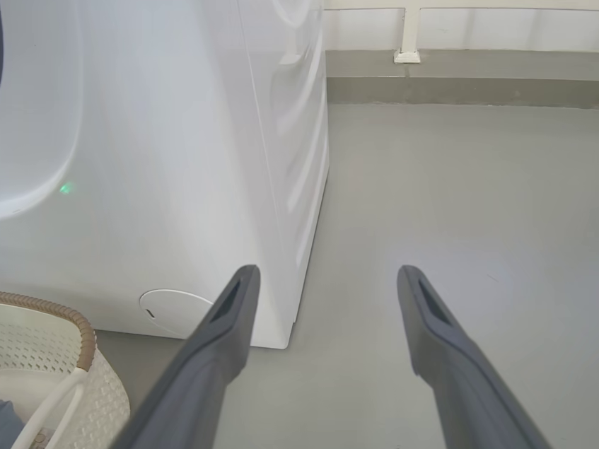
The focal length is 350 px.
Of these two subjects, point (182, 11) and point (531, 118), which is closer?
point (182, 11)

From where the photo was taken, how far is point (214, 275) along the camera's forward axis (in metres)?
0.31

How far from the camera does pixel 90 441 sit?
288 millimetres

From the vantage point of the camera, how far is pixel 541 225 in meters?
0.52

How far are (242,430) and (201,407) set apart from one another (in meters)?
0.35

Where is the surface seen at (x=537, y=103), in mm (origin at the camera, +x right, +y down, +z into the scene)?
(561, -286, 775)

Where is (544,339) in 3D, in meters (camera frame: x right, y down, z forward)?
(0.287, 0.135, 0.389)

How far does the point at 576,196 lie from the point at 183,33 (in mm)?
648

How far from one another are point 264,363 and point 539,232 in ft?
1.45

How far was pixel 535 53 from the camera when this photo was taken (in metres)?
0.86

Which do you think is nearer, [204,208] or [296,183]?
[204,208]

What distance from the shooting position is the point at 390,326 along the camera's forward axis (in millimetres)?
426

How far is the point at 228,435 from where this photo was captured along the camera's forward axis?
1.194 feet

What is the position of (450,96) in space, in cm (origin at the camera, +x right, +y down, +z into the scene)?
(36.4, -30.8, 80.6)

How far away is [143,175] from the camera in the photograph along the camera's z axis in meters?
0.24

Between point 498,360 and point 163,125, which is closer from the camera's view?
point 163,125

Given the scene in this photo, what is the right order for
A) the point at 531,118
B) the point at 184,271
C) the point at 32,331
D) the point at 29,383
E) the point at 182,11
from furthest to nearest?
the point at 531,118 > the point at 29,383 > the point at 32,331 > the point at 184,271 > the point at 182,11

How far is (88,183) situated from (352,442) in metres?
0.33

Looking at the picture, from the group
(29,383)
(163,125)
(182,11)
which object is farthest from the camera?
(29,383)

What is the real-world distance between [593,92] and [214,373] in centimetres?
101.7

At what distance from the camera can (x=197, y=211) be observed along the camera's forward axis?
0.846ft

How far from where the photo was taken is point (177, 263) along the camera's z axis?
12.15 inches

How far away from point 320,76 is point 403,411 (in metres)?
0.44
